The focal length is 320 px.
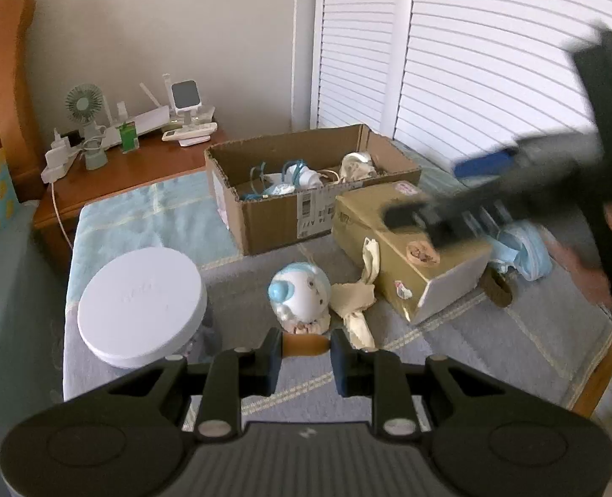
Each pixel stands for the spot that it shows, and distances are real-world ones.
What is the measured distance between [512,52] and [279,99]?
2.611 feet

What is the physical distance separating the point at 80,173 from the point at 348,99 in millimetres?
716

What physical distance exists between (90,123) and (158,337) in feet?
2.209

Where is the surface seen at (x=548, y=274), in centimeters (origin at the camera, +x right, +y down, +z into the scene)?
(29.7, 2.8, 30.1)

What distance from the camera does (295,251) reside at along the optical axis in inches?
12.87

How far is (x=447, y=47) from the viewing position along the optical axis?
16.16 inches

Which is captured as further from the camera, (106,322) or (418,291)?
(418,291)

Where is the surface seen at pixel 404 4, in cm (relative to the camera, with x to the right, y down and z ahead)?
(18.3, -46.2, 43.9)

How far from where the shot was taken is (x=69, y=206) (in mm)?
495

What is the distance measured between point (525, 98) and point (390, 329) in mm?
368

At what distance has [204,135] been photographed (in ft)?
2.258

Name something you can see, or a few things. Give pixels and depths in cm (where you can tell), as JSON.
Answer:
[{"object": "bed", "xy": [480, 335], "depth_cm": 24.8}, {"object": "white-lidded tub", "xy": [141, 303], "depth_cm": 18.5}, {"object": "tan carton", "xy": [409, 247], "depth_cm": 24.5}, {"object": "bedside cabinet", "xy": [141, 167], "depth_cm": 60.2}, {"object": "white louvred doors", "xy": [458, 61], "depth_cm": 40.1}, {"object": "open cardboard box", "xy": [294, 188]}]

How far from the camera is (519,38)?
0.284 metres

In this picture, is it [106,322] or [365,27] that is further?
[365,27]

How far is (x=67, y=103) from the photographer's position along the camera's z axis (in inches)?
19.67

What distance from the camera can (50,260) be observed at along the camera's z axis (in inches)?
20.98

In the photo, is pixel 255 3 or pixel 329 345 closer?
pixel 329 345

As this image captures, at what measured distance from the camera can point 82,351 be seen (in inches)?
8.76
